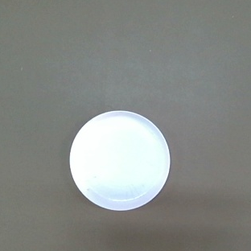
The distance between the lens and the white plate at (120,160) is 0.586 m.
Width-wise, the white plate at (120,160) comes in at 0.187 m.
